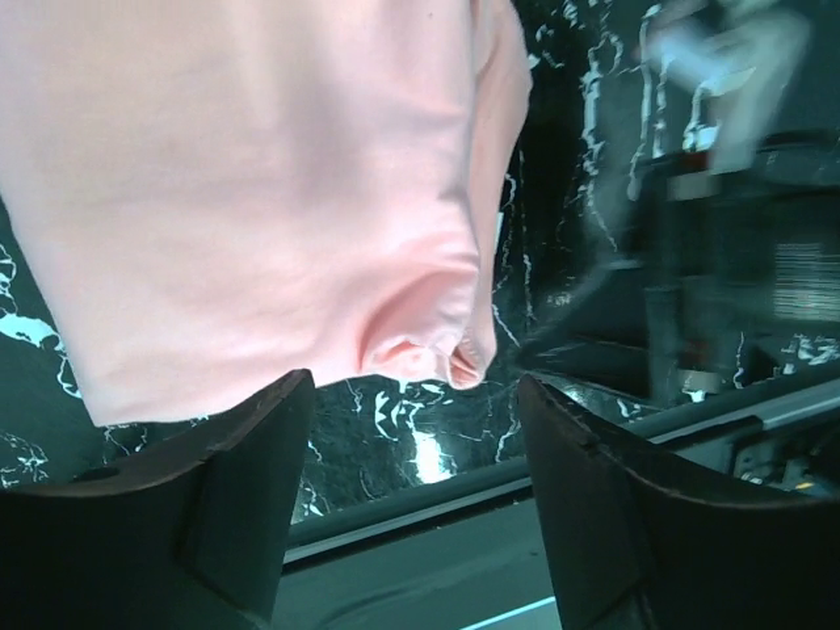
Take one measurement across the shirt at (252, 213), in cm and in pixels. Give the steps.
Real size ~ 22.4 cm
Edge pixels: (8, 213), (496, 213)
Apparent size = 496 - 8 = 488 px
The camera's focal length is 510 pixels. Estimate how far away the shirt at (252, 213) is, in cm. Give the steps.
Distance = focal length * real size / apparent size = 510 * 22.4 / 488 = 23.4 cm
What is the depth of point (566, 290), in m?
0.324
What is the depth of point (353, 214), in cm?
23.1
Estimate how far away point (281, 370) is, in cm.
25.7
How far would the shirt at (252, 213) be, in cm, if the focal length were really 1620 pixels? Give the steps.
Distance = focal length * real size / apparent size = 1620 * 22.4 / 488 = 74.4 cm
